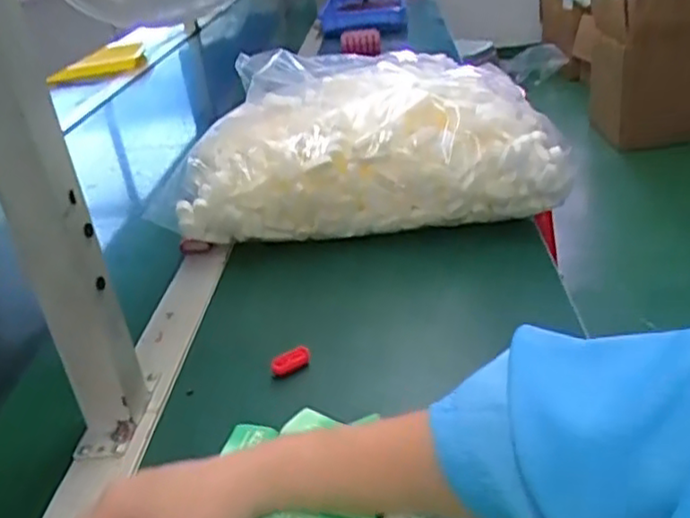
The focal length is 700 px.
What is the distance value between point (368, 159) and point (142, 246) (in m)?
0.264

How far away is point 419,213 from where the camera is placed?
76.0 cm

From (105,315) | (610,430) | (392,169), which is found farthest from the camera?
(392,169)

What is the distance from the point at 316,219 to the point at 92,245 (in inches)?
12.25

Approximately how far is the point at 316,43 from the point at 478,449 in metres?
1.716

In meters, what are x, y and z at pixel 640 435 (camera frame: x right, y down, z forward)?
(0.128, 0.076, 0.303)

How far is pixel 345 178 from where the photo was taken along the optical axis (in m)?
0.733

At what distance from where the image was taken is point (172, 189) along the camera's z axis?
734mm

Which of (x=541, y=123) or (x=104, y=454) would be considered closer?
(x=104, y=454)

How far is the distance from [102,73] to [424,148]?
1.250 meters

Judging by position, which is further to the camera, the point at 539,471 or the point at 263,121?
the point at 263,121

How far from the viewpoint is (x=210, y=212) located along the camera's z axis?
2.403 ft

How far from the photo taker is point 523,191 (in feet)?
2.410

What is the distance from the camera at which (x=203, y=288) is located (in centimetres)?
71.0

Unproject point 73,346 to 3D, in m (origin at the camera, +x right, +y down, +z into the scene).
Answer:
(-0.195, 0.063, 0.501)

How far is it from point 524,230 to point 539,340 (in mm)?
403

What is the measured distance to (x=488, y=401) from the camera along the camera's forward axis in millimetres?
363

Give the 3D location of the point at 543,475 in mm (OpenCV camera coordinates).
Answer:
(94, 102, 330)

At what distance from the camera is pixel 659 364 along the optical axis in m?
0.324

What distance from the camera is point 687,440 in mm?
286

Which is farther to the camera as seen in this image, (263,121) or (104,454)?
(263,121)

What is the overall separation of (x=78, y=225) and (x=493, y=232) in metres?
0.470

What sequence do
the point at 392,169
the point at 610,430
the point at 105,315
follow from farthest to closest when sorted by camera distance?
the point at 392,169, the point at 105,315, the point at 610,430
